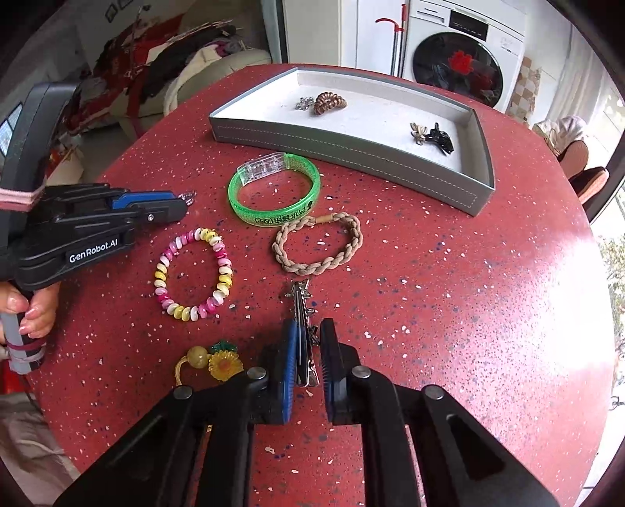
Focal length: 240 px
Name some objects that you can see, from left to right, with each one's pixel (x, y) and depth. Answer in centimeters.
- colorful beaded bracelet: [179, 312]; 13.7 cm
- yellow flower hair tie: [224, 362]; 11.8 cm
- green plastic wristband: [258, 168]; 19.1 cm
- brown spiral hair tie: [325, 101]; 24.6 cm
- gray shallow box: [372, 135]; 22.3 cm
- black hair clip: [441, 138]; 20.4 cm

